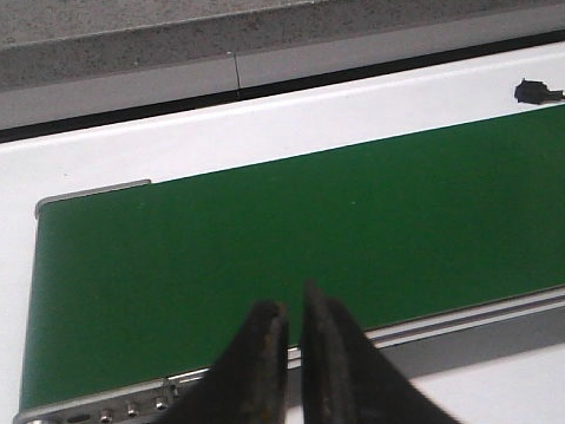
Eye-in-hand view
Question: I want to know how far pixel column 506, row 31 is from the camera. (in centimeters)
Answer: approx. 59.4 cm

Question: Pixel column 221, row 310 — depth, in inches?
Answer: approx. 13.2 in

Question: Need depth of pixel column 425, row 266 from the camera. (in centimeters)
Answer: approx. 34.5 cm

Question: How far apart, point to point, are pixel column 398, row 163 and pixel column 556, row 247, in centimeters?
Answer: approx. 11.6 cm

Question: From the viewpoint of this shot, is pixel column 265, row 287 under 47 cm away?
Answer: yes

